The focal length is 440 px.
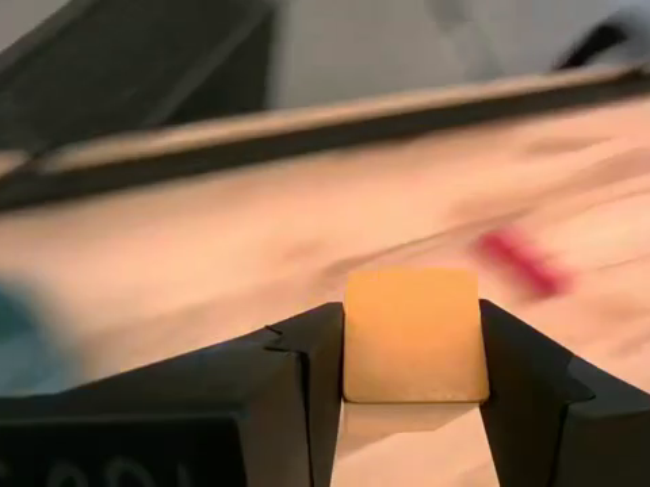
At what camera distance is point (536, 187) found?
40.4 cm

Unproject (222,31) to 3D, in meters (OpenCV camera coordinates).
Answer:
(-0.167, -0.349, 0.740)

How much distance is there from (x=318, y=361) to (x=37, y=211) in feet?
1.021

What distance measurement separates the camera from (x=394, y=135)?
393mm

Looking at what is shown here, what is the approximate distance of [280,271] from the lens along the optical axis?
1.081 ft

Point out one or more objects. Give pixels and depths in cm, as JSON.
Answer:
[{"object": "orange block", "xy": [412, 332], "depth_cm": 8.8}]

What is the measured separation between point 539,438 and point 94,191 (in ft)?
1.088

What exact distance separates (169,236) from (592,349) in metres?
0.351

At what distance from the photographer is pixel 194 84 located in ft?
2.260

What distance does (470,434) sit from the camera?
1.011 ft

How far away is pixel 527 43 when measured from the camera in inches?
68.75

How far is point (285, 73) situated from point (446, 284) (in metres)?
1.501

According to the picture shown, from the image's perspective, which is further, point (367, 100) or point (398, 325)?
point (367, 100)

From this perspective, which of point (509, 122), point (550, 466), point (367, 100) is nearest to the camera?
point (550, 466)

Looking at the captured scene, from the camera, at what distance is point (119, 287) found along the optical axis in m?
0.305

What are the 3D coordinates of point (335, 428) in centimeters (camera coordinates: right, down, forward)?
(0.2, 3.8, 8.9)

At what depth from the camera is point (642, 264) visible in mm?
394

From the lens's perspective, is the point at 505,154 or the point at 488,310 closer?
the point at 488,310
